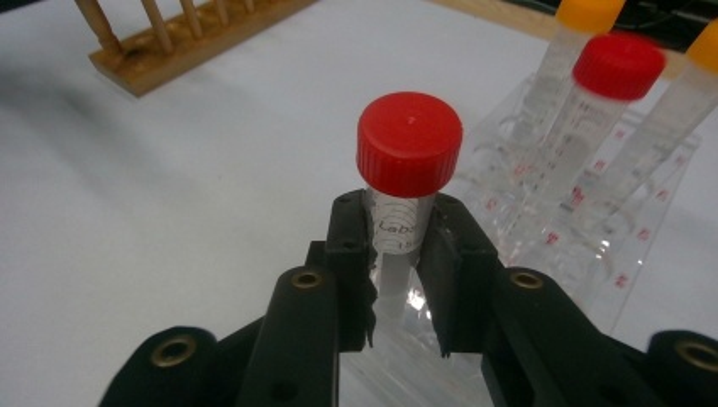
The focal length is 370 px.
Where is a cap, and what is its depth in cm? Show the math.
Location: (410, 122)
Edge pixels: (409, 92), (409, 195)
Apparent span = 195 - 92 = 103 px
Physical span: about 1.8 cm
Distance = focal length * physical span / apparent span = 370 * 1.8 / 103 = 6.5 cm
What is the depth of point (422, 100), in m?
0.064
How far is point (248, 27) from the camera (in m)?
0.348
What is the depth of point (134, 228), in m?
0.220
